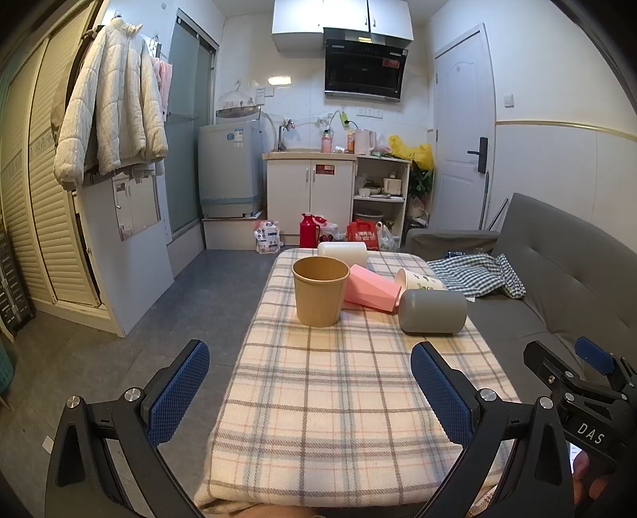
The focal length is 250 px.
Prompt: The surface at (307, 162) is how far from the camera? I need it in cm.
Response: 179.8 centimeters.

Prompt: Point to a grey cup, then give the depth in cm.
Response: (433, 311), 33.0 centimeters

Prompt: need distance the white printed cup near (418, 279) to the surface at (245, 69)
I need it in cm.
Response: 251.4 centimeters.

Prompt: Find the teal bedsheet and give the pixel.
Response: I can't see the teal bedsheet here.

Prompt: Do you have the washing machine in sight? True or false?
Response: True.

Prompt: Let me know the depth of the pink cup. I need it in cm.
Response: 40.2 centimeters.

